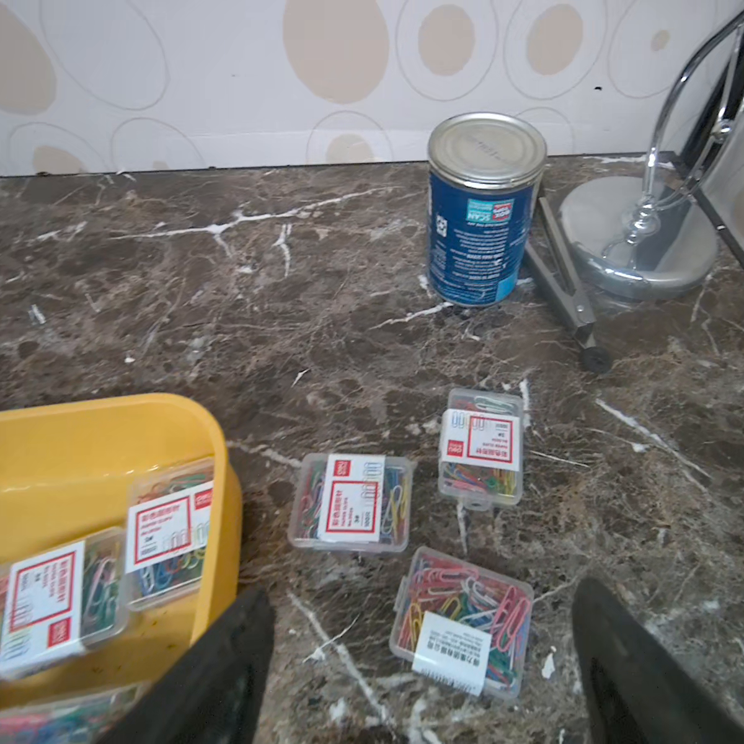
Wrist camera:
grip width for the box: 2.8 inches
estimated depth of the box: 8.6 inches
